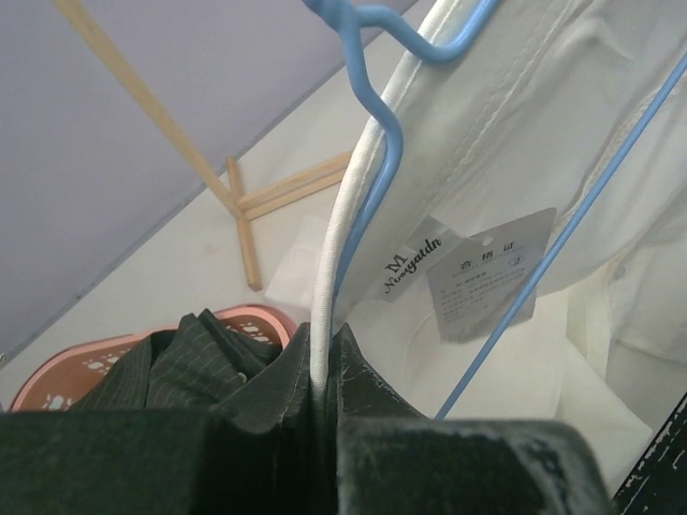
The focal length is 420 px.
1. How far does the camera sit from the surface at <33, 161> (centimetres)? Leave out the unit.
57.1
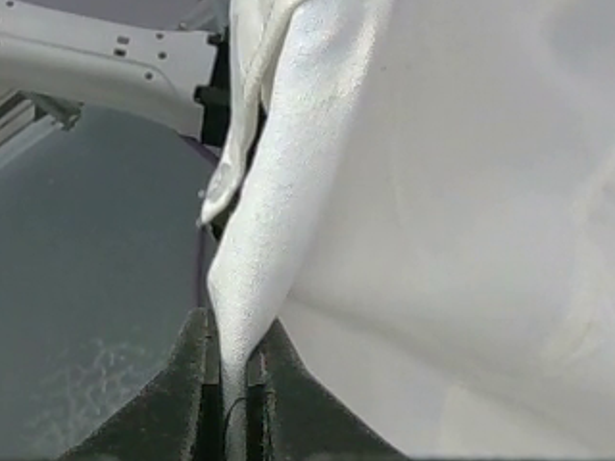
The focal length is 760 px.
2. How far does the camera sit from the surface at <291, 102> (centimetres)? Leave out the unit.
12.5
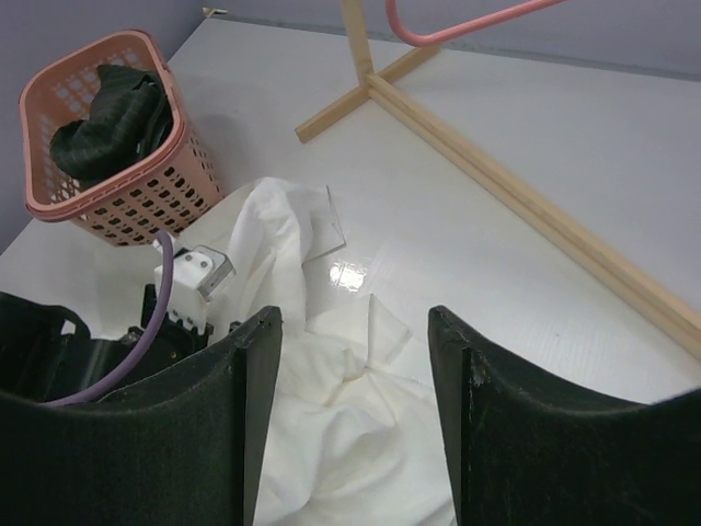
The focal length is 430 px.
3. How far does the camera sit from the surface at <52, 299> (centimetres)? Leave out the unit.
62.7
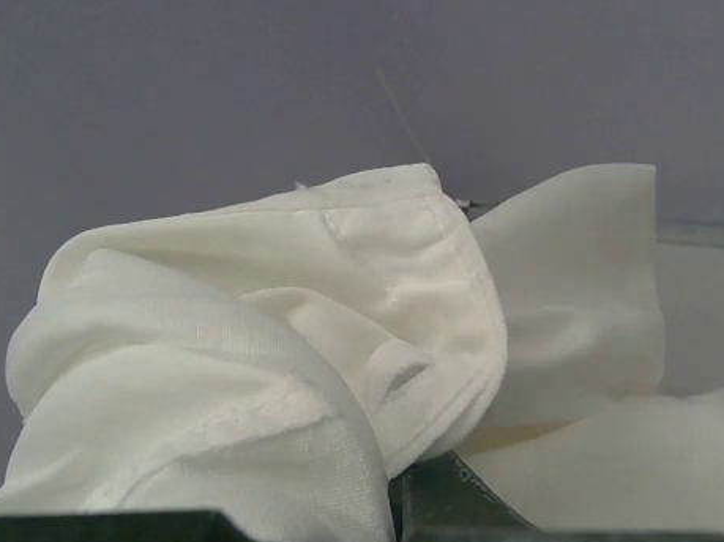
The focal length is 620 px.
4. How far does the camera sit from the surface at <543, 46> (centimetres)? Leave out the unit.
49.9
